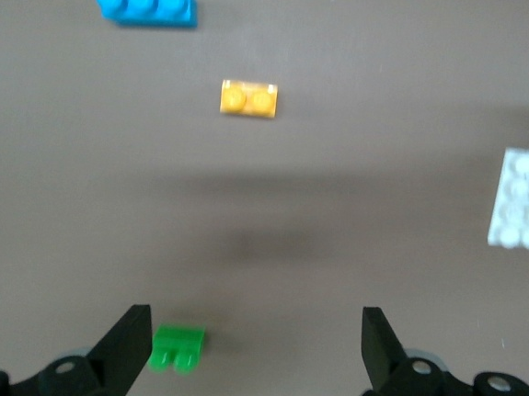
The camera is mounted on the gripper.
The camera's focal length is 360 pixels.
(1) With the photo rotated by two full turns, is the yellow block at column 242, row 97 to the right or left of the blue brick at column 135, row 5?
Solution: right
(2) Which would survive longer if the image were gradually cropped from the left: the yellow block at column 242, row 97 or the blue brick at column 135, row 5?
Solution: the yellow block
